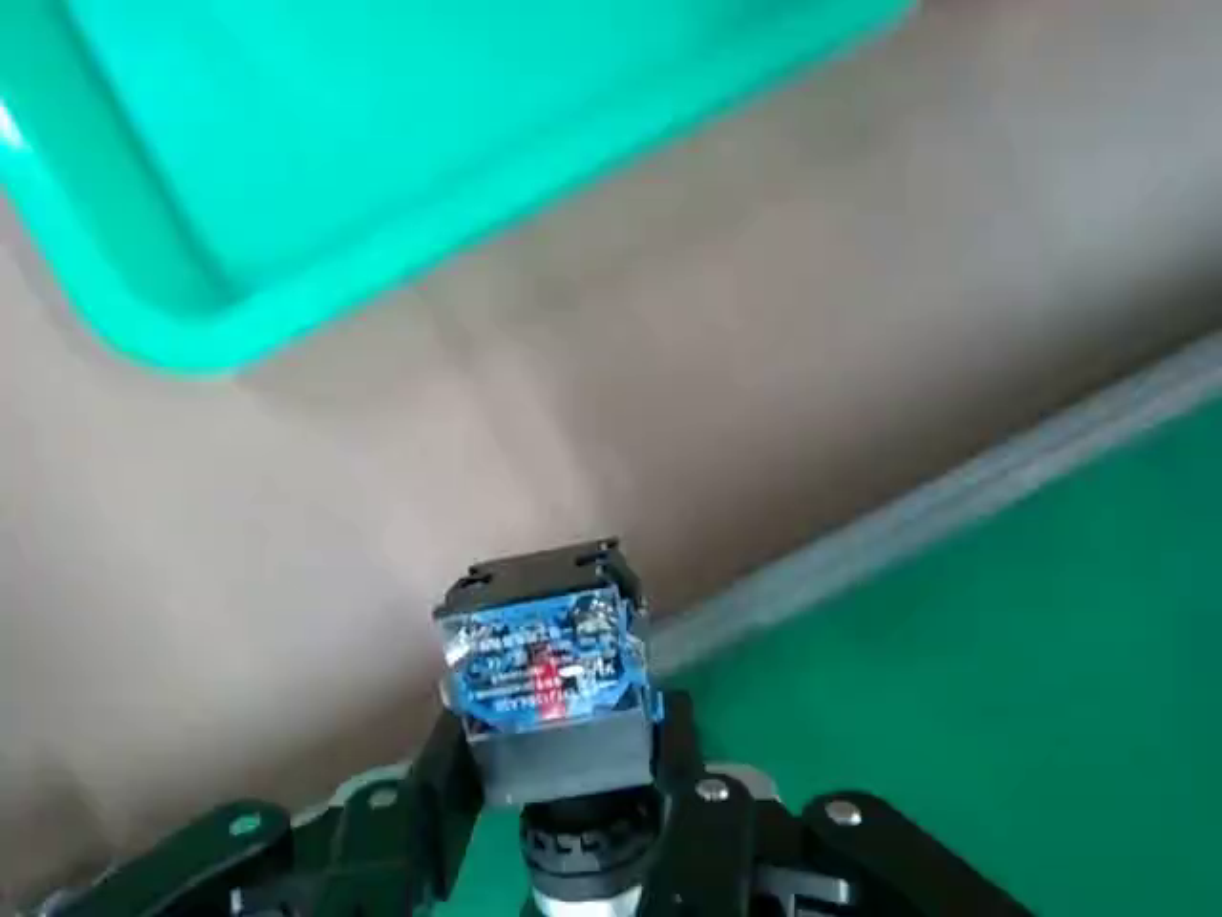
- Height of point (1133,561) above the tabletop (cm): 7
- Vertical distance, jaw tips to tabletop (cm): 9
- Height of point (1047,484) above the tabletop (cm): 7
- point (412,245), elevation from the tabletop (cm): 3
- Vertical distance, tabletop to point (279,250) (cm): 0
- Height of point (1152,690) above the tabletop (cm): 7
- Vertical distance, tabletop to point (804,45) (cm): 3
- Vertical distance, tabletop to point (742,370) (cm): 0
